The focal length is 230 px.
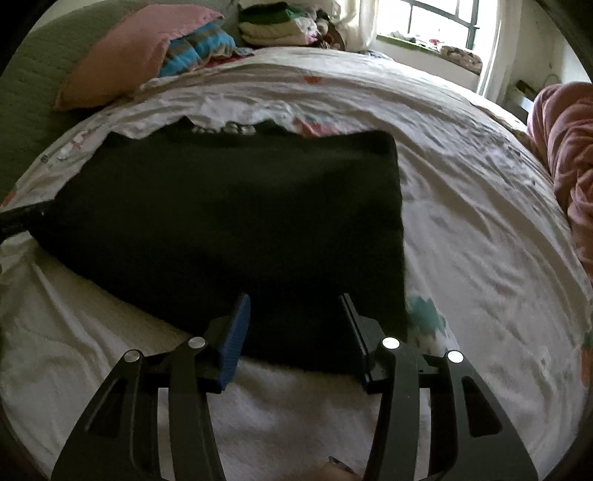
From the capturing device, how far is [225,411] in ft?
0.287

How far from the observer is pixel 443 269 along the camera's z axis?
0.478ft

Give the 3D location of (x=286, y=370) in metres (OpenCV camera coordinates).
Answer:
(-0.004, 0.065, 0.104)

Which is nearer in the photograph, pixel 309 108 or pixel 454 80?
pixel 309 108

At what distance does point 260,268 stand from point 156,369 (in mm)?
78

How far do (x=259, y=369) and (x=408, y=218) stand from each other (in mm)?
164

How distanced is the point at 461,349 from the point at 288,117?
1.133ft

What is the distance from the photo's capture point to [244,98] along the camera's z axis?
36.2cm

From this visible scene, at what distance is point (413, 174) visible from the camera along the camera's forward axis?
0.715 ft

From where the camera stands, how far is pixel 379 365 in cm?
6.7

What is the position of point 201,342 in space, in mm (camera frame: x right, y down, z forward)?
(-35, 37, 74)

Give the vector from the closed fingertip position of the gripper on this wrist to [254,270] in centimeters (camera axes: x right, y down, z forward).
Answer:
(-2.3, -2.1, -0.4)

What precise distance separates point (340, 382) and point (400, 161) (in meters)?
0.234

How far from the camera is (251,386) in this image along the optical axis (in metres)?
0.097

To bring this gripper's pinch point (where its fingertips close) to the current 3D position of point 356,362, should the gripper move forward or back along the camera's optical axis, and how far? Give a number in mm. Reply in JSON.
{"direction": "back", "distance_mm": 54}

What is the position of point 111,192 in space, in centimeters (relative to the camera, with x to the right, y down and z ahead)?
(-18.4, -5.1, 17.0)

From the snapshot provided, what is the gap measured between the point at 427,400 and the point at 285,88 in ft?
1.642

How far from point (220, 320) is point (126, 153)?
27.7 cm

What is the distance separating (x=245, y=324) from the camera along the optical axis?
102 millimetres

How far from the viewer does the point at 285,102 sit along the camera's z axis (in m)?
0.344

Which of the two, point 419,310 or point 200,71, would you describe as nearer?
point 419,310

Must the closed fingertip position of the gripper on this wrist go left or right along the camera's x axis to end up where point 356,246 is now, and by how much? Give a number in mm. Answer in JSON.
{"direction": "right", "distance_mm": 36}

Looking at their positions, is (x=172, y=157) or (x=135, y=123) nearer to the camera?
(x=172, y=157)

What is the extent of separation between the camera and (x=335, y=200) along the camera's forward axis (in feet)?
0.501

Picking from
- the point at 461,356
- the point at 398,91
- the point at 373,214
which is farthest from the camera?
the point at 398,91

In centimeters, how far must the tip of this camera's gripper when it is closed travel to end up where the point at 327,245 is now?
4.0

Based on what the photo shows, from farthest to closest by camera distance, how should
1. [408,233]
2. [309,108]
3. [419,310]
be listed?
[309,108]
[408,233]
[419,310]
